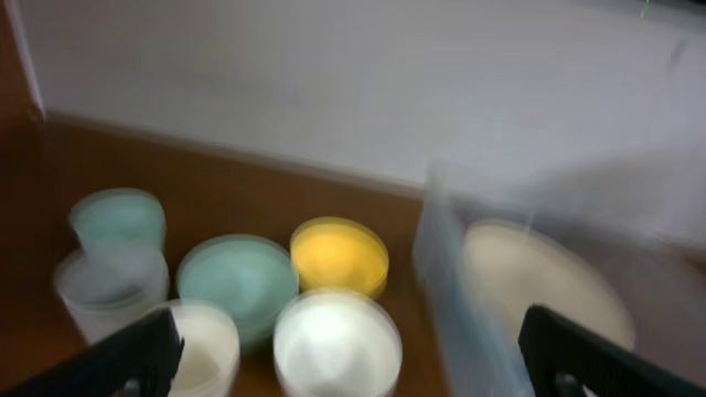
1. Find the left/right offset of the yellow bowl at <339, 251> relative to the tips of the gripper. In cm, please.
2.0 centimeters to the left.
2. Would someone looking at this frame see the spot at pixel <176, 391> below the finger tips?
Yes.
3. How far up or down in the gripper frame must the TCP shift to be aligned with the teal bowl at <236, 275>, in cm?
19.0 centimeters down.
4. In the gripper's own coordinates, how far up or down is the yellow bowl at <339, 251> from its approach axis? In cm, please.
20.3 centimeters down.
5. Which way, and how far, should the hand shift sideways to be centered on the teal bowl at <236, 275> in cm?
13.7 centimeters to the left.
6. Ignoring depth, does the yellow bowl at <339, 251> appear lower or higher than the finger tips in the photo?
Higher.
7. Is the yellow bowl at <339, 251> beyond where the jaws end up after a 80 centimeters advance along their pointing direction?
No.
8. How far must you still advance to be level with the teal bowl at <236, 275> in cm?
26.4 centimeters.
